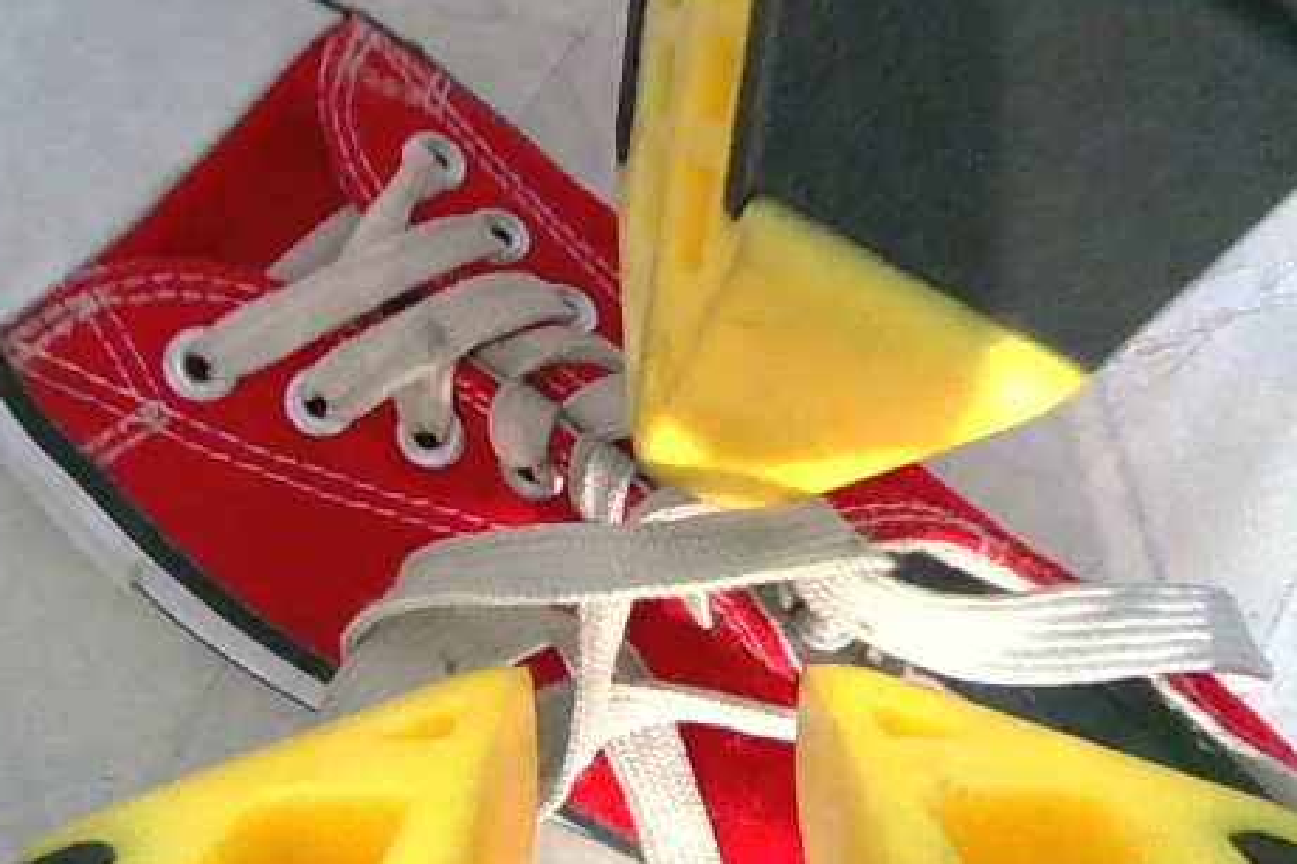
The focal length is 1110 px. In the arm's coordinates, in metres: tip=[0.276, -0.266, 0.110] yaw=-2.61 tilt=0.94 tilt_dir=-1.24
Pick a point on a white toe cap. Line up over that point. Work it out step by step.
White toe cap: pixel (15, 122)
Going straight down, the gripper lands at: (582, 759)
Offset right in the image ≈ -0.080 m
Offset up in the image ≈ 0.081 m
Image right, in the arm's axes = (cos(yaw), sin(yaw)) = (cos(-2.61), sin(-2.61)) = (-0.862, -0.507)
Image up, in the arm's axes = (-sin(yaw), cos(yaw)) = (0.507, -0.862)
Move = offset right × image right + offset up × image up = -0.080 × (-0.862, -0.507) + 0.081 × (0.507, -0.862) = (0.110, -0.029) m
New position = tip + move = (0.276, -0.266) + (0.110, -0.029) = (0.386, -0.295) m
Length of the move = √(0.110² + (-0.029)²) = 0.114 m
Already lined up (within 0.02 m)? 0.114 ≥ 0.02, so no
